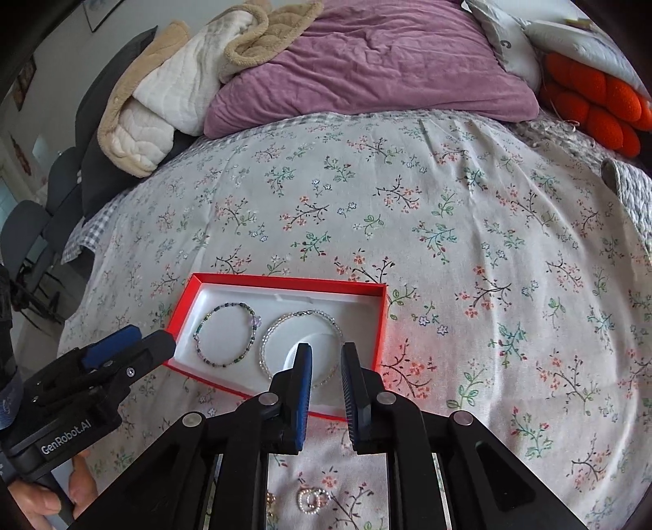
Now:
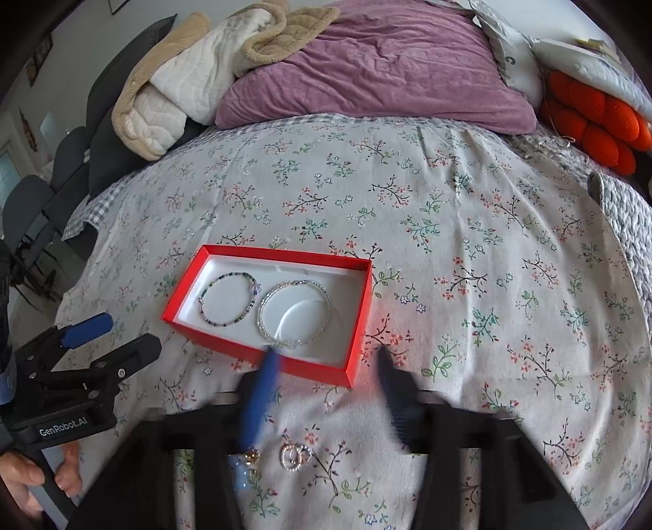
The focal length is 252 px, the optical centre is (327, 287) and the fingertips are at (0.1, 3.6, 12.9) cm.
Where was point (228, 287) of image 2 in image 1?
[225, 321]
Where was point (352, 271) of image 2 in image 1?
[363, 297]
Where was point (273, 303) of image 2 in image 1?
[276, 339]
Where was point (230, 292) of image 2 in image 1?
[226, 326]
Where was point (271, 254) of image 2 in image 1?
[269, 281]
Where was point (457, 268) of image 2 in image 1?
[479, 279]
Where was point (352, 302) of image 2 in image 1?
[366, 334]
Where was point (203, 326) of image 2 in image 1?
[200, 367]
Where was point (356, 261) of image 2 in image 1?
[367, 287]
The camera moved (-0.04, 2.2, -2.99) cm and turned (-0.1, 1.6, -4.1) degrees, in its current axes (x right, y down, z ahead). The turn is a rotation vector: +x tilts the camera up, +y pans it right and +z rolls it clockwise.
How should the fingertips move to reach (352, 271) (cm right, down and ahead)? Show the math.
Match in image 1: (363, 297)
Lens distortion: small
With the camera's turn undone = (363, 297) rotated by (0.1, -1.6, 4.1) degrees = (355, 299)
Disparity in y = 299 - 271 = 28 px
Pixels from centre = 299 - 287 = 12 px
Depth = (focal length * move down - pixels from centre * move ahead) / disparity = (252 * 2.2 - 12 * (-2.99)) / 28 = (554.4 - (-35.88)) / 28 = 590.28 / 28 = 21.1 cm
Right of the camera = (x - centre x) * depth / focal length = (352 - 327) * 21.1 / 252 = 2.1 cm
Down from the camera = (y - centre y) * depth / focal length = (271 - 287) * 21.1 / 252 = -1.3 cm
Offset = (right, down, depth) - fingertips = (2.1, -1.3, 21.1) - (0.1, 3.6, 12.9) = (2.0, -4.9, 8.2) cm
Is that point where the fingertips would close? no
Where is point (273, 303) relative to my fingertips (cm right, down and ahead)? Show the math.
Match in image 1: (276, 339)
Lens distortion: small
With the camera's turn undone = (276, 339) rotated by (0.1, -1.6, 4.1) degrees = (265, 335)
Disparity in y = 335 - 303 = 32 px
Pixels from centre = 335 - 287 = 48 px
Depth = (focal length * move down - pixels from centre * move ahead) / disparity = (252 * 2.2 - 48 * (-2.99)) / 32 = (554.4 - (-143.52)) / 32 = 697.92 / 32 = 21.8 cm
Right of the camera = (x - centre x) * depth / focal length = (273 - 327) * 21.8 / 252 = -4.7 cm
Down from the camera = (y - centre y) * depth / focal length = (303 - 287) * 21.8 / 252 = 1.4 cm
Offset = (right, down, depth) - fingertips = (-4.7, 1.4, 21.8) - (0.1, 3.6, 12.9) = (-4.8, -2.2, 8.9) cm
Is that point where the fingertips would close? no
